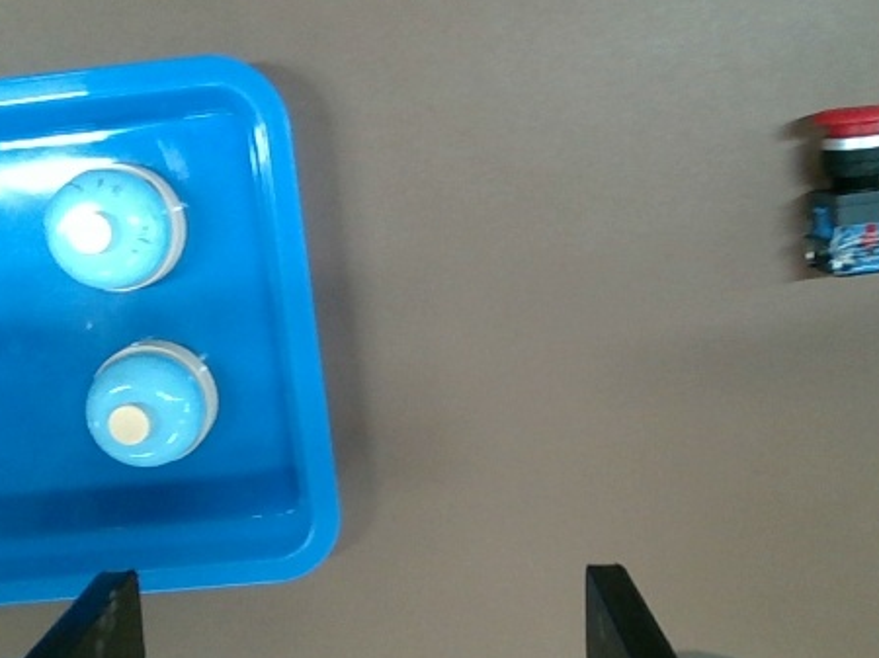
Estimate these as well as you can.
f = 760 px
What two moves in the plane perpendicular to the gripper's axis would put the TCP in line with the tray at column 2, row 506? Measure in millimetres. 215 millimetres left / 81 millimetres down
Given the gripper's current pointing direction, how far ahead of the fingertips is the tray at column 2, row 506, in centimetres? 24.7 centimetres
